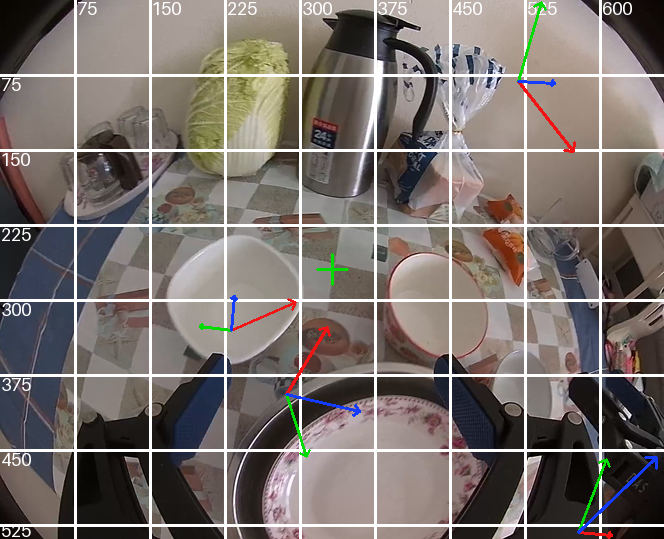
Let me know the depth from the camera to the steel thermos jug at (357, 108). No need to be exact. It's roughly 25 centimeters from the lens.
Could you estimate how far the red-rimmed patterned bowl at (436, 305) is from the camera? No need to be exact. It's roughly 29 centimeters from the lens.
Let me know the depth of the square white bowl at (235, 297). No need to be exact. About 26 centimeters.
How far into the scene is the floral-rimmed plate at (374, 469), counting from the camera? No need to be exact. Maybe 17 centimeters.
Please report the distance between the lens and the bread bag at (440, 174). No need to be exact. Depth: 28 centimeters.
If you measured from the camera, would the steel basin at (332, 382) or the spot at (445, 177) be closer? The steel basin at (332, 382) is in front.
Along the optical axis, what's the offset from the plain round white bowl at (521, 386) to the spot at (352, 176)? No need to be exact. Around 11 centimeters deeper.
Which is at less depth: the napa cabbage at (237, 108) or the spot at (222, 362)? Closer: the spot at (222, 362)
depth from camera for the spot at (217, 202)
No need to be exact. Estimated at 32 centimeters.
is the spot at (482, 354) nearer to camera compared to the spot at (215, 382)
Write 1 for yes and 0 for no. 0
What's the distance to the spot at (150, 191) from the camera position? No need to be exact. 31 centimeters from the camera.
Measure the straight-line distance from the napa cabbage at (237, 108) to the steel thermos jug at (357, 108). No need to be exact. Looks like 14 centimeters.
